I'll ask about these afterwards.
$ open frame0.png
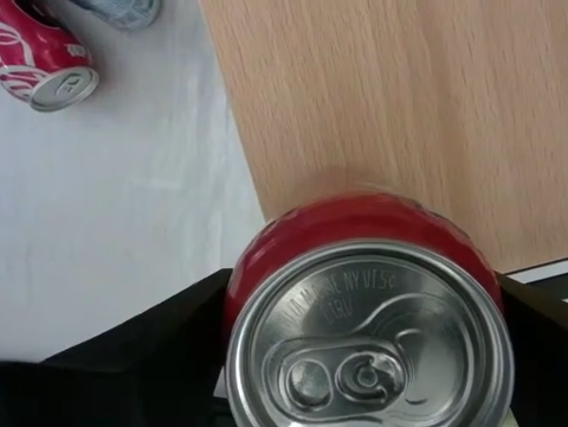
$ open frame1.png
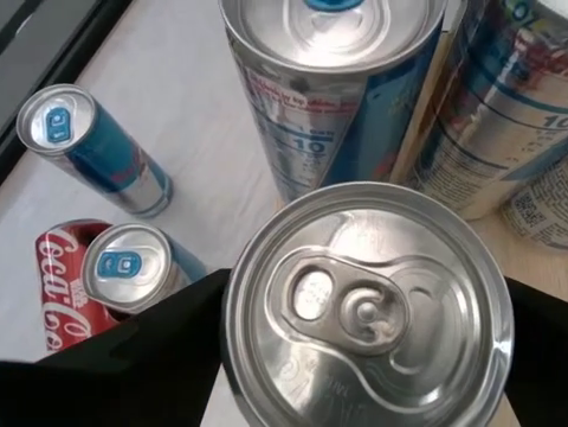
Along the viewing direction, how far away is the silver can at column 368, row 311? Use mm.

approximately 70mm

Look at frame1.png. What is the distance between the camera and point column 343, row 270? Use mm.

approximately 73mm

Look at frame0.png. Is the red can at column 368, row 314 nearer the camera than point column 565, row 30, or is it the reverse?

the red can at column 368, row 314

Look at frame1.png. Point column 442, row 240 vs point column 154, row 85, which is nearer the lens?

point column 442, row 240

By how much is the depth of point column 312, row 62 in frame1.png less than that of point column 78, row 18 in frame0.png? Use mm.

249mm

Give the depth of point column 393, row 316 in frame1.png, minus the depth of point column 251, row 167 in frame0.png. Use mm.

-121mm

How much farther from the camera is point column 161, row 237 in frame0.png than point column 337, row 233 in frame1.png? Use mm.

283mm

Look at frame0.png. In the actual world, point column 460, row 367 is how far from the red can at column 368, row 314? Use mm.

approximately 21mm

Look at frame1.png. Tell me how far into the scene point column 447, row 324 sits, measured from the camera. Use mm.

approximately 68mm

